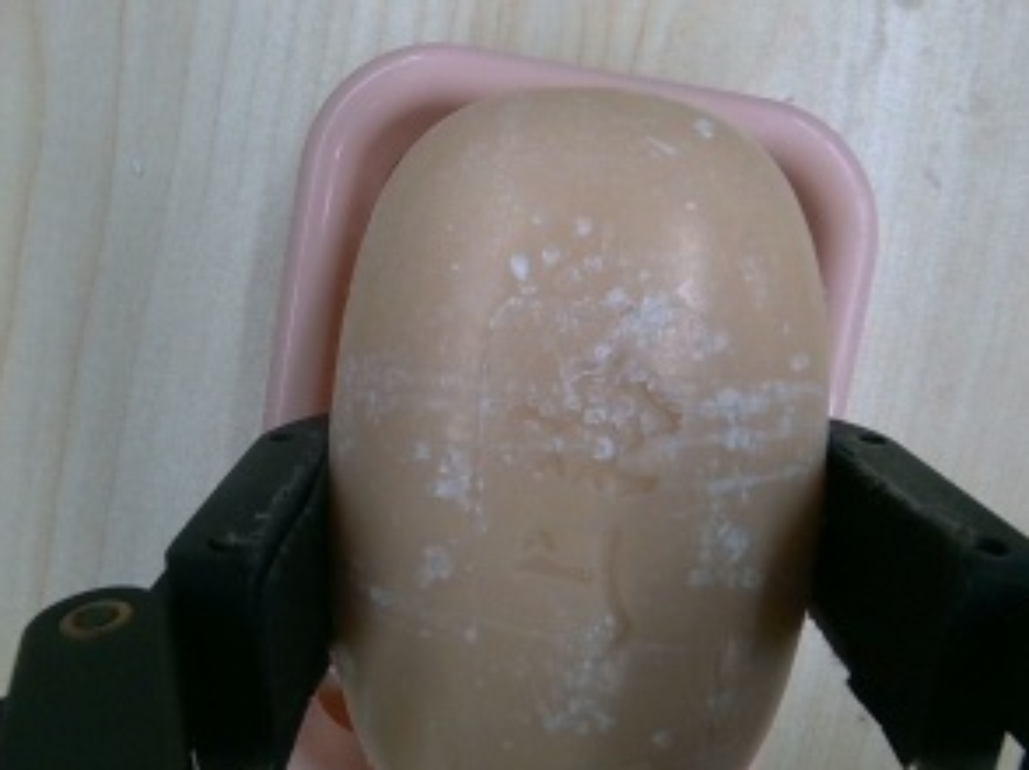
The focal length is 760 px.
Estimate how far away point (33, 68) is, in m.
0.14
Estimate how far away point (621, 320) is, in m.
0.07
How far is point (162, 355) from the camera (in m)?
0.14
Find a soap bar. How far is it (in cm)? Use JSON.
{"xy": [579, 400], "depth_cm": 7.2}
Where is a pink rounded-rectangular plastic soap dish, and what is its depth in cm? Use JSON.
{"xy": [421, 82], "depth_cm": 11.8}
